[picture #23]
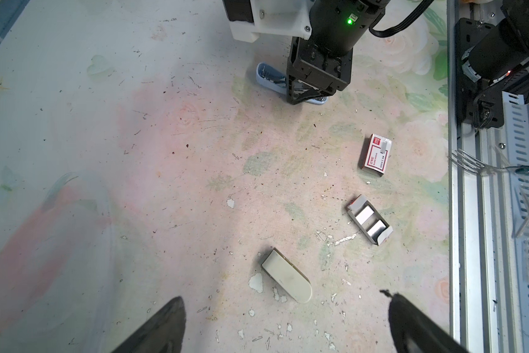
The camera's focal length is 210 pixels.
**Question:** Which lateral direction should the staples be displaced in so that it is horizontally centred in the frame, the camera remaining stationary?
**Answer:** left

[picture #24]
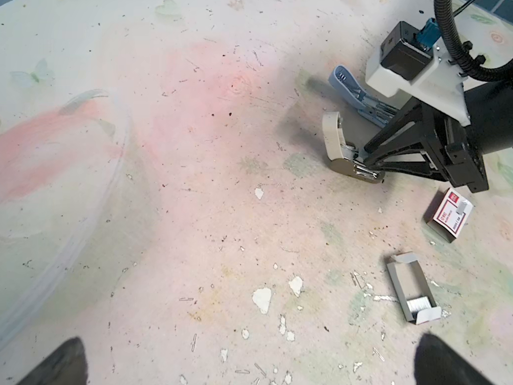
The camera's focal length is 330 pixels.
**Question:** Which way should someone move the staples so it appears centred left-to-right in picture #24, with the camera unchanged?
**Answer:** left

